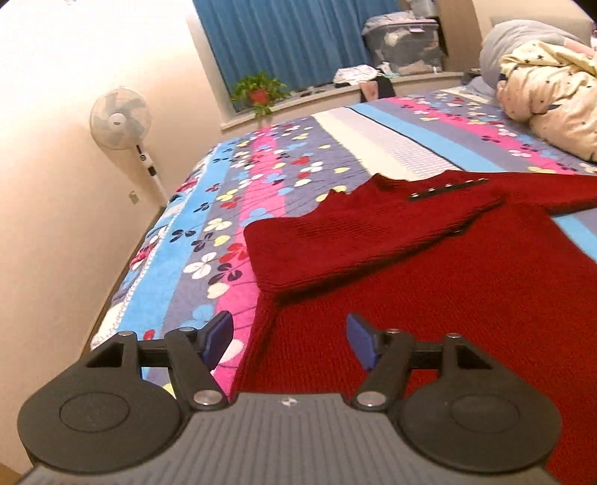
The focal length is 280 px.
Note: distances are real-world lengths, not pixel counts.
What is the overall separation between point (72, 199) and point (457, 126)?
6.201 feet

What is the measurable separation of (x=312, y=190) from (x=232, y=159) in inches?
22.80

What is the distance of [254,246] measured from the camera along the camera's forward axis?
16.87 inches

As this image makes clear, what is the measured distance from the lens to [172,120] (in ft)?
5.719

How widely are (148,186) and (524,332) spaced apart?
87.37 inches

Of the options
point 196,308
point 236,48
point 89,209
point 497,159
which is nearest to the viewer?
point 196,308

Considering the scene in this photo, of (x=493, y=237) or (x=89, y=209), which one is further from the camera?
(x=89, y=209)

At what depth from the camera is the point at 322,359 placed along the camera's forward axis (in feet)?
0.896

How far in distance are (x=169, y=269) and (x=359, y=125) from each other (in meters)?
0.859

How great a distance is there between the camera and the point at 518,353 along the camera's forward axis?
190 millimetres

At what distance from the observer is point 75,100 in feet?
4.032

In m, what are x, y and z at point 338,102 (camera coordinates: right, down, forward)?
(0.338, -1.062, 1.791)

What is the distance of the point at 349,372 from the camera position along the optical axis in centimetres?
25.2

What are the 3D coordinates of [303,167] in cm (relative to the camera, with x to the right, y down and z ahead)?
(3.3, -23.3, 76.6)

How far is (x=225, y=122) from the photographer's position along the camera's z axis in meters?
1.865

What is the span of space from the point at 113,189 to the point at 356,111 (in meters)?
1.601

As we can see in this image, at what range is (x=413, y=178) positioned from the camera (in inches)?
21.44

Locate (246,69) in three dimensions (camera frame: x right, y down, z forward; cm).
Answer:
(-41.1, -163.7, 212.0)

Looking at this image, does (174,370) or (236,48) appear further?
(236,48)

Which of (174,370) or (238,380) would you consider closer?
(174,370)

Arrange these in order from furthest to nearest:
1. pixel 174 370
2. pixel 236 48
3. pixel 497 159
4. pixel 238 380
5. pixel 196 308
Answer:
pixel 236 48 > pixel 497 159 > pixel 196 308 > pixel 238 380 > pixel 174 370

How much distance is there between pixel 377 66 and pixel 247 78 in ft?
3.580

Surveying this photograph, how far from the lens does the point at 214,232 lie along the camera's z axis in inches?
23.72
